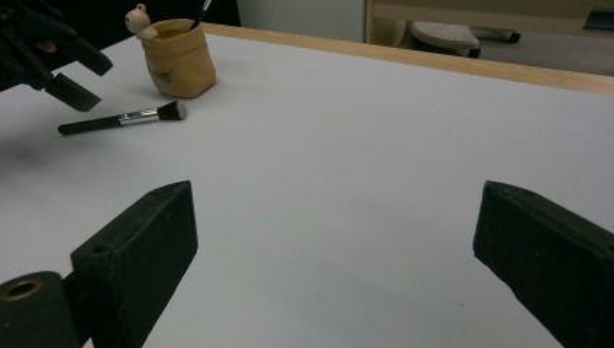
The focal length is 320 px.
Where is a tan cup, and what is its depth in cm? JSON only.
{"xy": [180, 64], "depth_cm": 37.4}
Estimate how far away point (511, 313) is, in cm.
18.2
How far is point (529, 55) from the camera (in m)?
1.71
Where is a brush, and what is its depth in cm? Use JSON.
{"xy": [171, 112], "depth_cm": 36.2}
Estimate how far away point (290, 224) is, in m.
0.24
